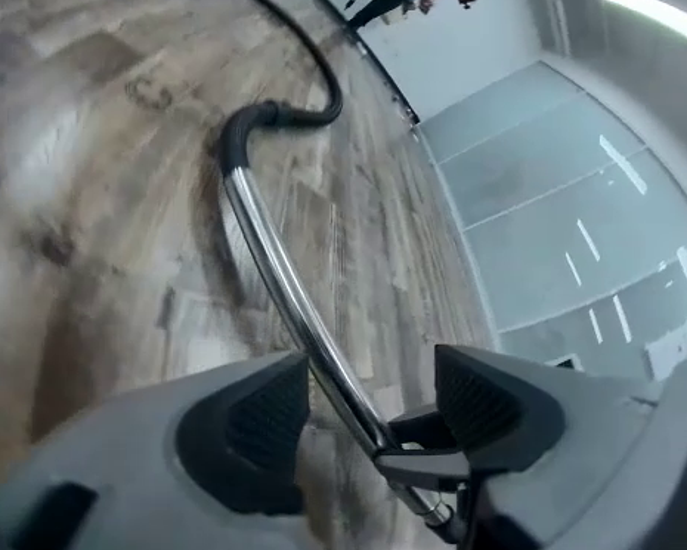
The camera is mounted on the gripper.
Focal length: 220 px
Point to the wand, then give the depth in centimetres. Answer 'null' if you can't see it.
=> x=281, y=283, 15.9 cm
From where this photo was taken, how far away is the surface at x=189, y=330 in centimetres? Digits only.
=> 18.2
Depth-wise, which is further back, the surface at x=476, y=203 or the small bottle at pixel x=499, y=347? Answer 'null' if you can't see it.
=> null
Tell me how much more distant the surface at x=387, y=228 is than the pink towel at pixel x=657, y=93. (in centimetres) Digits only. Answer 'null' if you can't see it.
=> null
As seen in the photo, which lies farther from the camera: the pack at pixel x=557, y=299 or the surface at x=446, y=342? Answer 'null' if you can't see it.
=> null
